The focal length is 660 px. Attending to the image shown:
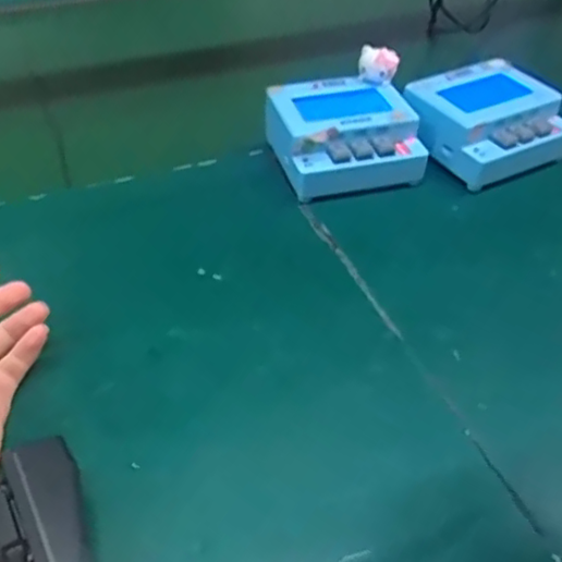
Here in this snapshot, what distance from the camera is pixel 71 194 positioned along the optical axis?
50.0 cm

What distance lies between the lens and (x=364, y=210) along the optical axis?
0.48 metres

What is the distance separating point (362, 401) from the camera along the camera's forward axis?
0.37 metres

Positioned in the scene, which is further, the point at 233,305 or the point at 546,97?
the point at 546,97

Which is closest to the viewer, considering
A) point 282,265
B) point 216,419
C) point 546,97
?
point 216,419

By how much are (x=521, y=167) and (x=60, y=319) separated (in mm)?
362

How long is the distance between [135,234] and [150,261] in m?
0.03

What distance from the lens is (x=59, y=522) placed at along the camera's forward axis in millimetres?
276

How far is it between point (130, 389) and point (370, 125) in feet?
0.87

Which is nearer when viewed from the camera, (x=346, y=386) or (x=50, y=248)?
(x=346, y=386)

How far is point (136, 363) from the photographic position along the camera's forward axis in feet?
1.25

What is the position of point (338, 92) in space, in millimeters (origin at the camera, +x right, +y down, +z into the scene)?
(46, -151, 530)

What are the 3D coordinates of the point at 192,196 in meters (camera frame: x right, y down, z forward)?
(-0.069, -0.065, 0.508)

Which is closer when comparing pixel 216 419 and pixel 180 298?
pixel 216 419

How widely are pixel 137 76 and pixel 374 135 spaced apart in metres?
0.31

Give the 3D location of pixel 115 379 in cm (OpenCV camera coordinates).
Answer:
(-9.4, 5.6, 36.9)

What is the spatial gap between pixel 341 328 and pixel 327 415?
64 millimetres

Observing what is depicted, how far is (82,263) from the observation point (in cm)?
44.6

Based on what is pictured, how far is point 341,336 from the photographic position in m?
0.40

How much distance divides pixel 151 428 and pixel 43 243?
18.0cm

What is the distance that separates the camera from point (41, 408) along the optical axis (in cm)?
35.2

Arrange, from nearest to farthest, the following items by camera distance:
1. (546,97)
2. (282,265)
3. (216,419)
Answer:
(216,419) → (282,265) → (546,97)

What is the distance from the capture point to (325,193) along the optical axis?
1.602 ft
